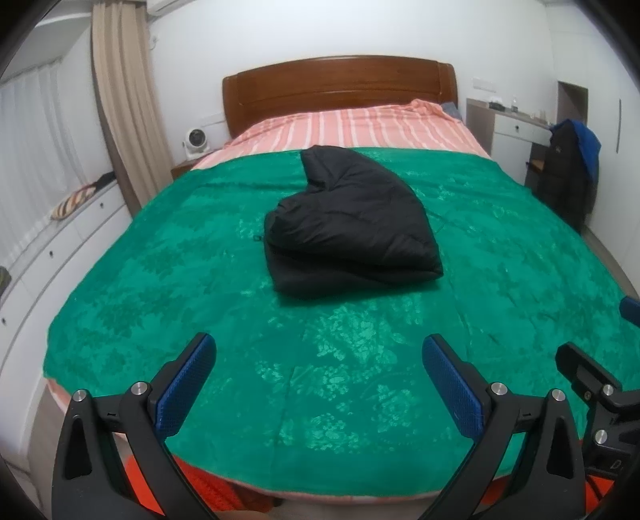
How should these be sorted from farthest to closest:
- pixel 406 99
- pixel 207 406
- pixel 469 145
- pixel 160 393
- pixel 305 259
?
pixel 406 99 > pixel 469 145 > pixel 305 259 > pixel 207 406 > pixel 160 393

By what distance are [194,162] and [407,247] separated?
2.112 m

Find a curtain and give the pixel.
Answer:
(120, 100)

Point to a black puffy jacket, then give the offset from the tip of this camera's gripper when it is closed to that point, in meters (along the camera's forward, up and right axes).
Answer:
[348, 224], offset (0.221, 0.091, 0.044)

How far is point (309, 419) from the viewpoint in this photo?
0.804ft

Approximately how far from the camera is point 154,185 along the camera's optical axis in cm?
186.0

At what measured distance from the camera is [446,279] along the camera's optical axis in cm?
38.9

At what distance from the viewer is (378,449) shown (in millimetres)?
206

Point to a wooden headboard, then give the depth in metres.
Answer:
(340,88), 1.723 metres

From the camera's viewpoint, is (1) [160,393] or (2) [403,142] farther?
(2) [403,142]

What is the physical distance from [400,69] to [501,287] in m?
2.157

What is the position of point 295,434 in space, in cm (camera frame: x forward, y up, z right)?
(23.1, -19.3, -2.6)

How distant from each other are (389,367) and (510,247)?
41.8 centimetres

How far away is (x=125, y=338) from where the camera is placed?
1.167 ft

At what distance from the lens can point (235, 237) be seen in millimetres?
586

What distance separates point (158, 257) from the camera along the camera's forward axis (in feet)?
1.846

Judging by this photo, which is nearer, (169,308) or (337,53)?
(169,308)

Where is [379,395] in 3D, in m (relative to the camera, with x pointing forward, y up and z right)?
(0.257, -0.156, 0.072)

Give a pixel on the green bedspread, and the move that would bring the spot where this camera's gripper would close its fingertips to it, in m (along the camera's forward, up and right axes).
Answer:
[200, 288], offset (0.324, -0.015, -0.235)

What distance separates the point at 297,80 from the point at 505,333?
2.249 meters

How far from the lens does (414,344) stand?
0.305 metres
